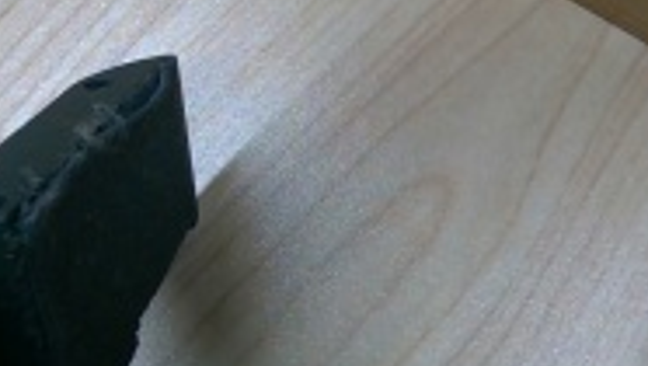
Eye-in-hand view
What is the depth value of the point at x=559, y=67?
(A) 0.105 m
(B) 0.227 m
(A)
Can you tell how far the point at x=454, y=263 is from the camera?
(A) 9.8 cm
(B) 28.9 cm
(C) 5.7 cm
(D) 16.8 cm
(A)
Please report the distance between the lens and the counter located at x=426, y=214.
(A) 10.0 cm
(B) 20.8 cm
(A)
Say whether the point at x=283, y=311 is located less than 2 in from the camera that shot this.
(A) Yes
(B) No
(B)
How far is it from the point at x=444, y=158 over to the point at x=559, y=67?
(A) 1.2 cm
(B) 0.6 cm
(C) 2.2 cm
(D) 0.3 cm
(C)
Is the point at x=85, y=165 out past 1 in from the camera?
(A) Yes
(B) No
(A)
